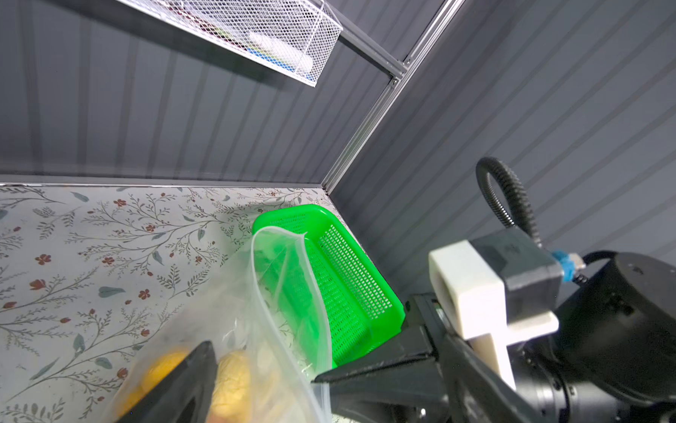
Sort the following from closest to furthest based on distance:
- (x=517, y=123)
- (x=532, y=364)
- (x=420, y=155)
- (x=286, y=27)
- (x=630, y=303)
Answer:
(x=630, y=303), (x=532, y=364), (x=286, y=27), (x=517, y=123), (x=420, y=155)

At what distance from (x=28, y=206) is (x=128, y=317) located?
9.51 inches

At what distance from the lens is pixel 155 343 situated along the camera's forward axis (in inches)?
14.38

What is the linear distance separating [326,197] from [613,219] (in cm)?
72.6

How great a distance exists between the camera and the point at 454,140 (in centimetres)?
71.7

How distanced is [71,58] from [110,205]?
0.760ft

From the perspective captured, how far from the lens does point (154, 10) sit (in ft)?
0.961

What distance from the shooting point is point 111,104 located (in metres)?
0.438

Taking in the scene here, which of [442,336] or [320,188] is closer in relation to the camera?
[442,336]

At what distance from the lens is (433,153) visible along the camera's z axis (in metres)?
0.755

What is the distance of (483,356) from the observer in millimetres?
132

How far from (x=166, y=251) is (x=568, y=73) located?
0.905 m

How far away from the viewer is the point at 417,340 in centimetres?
16.7

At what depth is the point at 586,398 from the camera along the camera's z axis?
0.550 feet

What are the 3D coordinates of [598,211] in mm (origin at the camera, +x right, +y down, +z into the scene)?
(540, -1, 546)

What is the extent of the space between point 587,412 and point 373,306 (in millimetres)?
489

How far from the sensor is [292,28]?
1.415 ft

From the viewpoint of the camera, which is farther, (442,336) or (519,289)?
(442,336)

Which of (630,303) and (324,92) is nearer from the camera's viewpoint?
(630,303)

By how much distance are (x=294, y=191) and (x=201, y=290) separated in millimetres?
439

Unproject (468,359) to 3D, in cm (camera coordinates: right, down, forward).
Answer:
(4.1, 4.3, 8.2)

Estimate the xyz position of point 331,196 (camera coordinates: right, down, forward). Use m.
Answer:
(-0.027, -0.059, 1.027)

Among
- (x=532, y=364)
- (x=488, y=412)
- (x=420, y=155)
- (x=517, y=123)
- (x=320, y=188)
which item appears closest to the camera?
(x=488, y=412)
